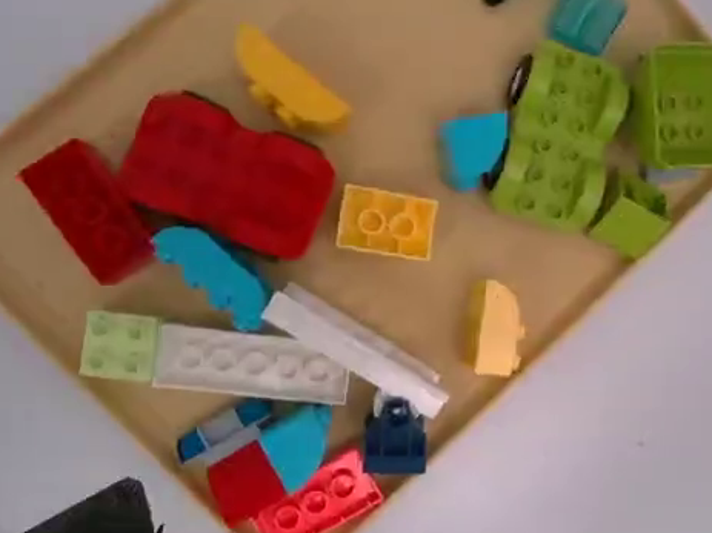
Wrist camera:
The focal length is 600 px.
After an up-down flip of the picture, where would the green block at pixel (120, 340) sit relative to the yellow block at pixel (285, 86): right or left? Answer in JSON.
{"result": "left"}
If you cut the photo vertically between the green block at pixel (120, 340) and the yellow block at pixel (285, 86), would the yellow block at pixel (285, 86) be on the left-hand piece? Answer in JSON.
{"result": "no"}
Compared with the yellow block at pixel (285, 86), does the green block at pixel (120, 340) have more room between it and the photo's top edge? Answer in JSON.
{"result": "yes"}
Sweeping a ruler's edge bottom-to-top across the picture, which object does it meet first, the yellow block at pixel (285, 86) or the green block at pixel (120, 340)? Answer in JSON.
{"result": "the green block"}
